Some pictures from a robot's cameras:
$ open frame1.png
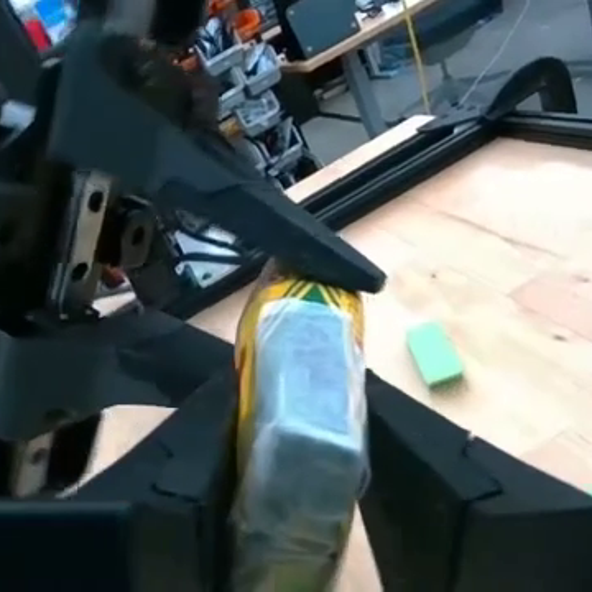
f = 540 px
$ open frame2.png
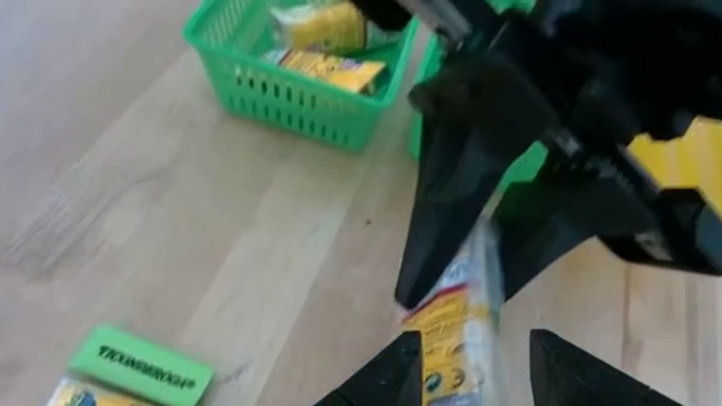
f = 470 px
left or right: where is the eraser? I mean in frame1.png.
right
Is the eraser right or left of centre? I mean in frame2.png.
left
